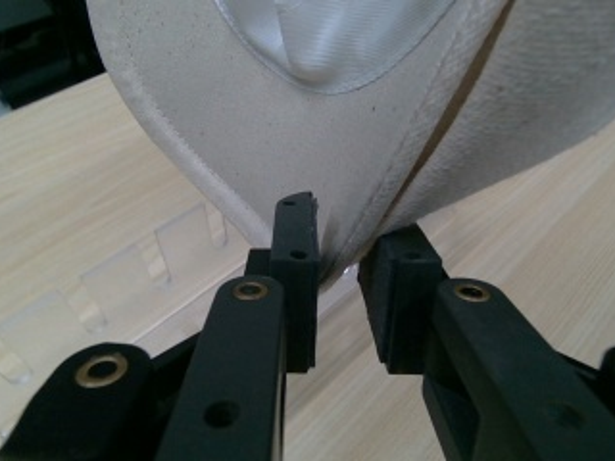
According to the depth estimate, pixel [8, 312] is twenty-five centimetres from the camera.
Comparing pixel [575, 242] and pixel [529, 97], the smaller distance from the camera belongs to pixel [529, 97].
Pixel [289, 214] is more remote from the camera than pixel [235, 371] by five centimetres.
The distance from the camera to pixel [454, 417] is seven centimetres.
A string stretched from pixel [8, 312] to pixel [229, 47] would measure twenty-one centimetres.
